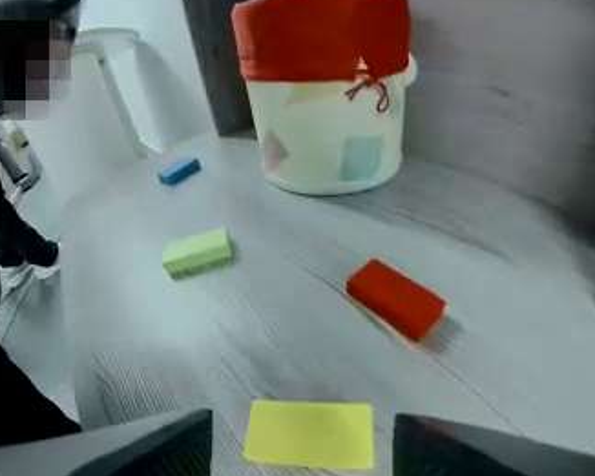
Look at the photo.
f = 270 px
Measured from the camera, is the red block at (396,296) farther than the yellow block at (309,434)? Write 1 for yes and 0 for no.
1

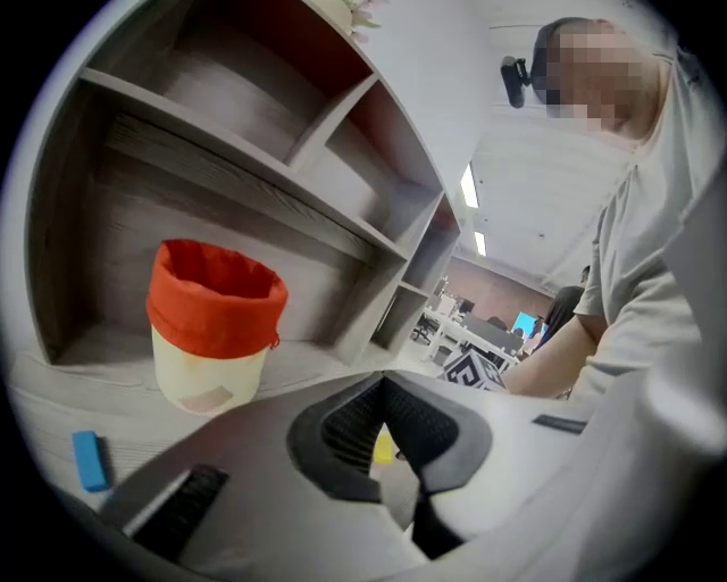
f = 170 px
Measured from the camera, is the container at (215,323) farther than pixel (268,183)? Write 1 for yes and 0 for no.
0

